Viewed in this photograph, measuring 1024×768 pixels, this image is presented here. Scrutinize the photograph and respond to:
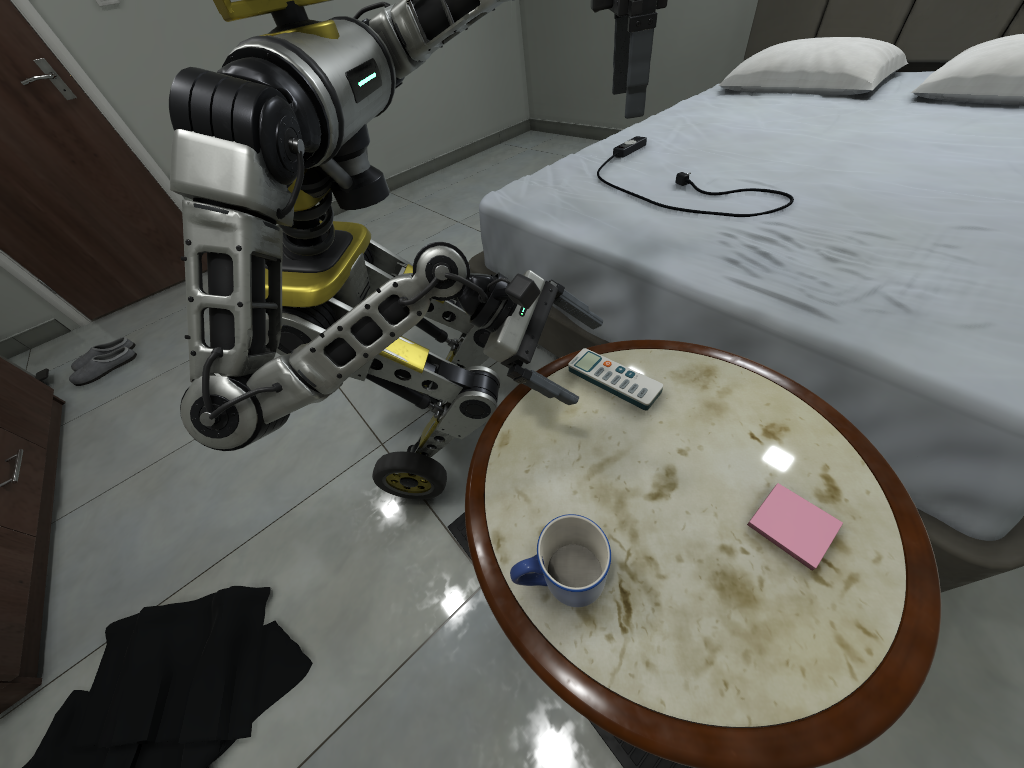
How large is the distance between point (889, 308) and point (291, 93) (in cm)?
104.4

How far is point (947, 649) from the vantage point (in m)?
0.736

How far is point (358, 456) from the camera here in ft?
4.148

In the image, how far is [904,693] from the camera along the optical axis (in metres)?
0.355

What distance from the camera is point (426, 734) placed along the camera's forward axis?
2.511 ft

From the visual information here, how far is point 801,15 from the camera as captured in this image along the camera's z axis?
1776 millimetres

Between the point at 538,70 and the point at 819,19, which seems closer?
the point at 819,19

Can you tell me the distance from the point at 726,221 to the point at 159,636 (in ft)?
6.097

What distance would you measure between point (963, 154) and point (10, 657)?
289.2 cm

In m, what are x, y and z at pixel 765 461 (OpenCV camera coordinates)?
(0.367, 0.112, 0.526)

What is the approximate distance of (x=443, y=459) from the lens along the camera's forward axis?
1.206 meters

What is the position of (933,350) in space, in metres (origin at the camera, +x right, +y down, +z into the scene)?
(0.731, -0.058, 0.631)

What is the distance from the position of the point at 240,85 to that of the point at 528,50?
3748 mm

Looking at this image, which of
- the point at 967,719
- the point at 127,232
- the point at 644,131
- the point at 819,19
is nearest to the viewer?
the point at 967,719

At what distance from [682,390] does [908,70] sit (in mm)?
2301

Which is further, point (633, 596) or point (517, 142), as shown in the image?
point (517, 142)

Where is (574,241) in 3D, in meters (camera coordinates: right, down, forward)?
(0.182, -0.416, 1.062)

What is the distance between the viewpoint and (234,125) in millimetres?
342

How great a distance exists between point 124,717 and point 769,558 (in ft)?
4.484

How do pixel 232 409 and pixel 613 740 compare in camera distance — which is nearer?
pixel 232 409

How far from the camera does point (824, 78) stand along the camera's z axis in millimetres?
1517

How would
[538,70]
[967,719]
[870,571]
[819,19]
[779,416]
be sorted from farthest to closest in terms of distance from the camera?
[538,70], [819,19], [967,719], [779,416], [870,571]

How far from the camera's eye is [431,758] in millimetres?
740
